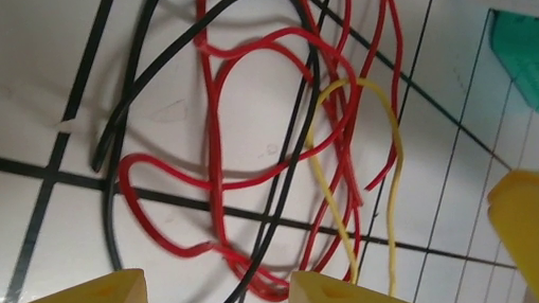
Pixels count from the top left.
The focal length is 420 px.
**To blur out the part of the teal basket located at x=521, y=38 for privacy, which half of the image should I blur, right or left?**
right

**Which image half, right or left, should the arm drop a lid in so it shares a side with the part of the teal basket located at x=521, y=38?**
right

